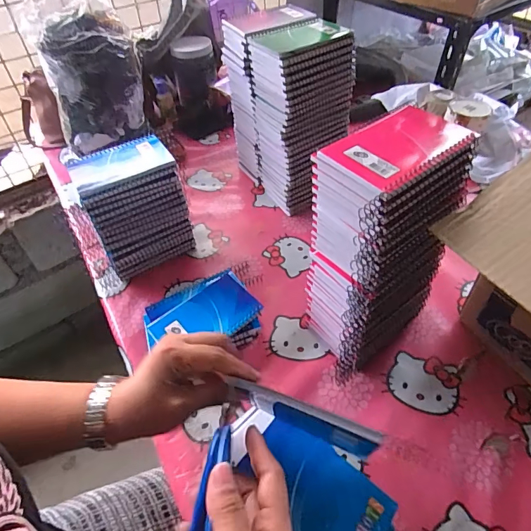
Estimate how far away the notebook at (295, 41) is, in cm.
57.4
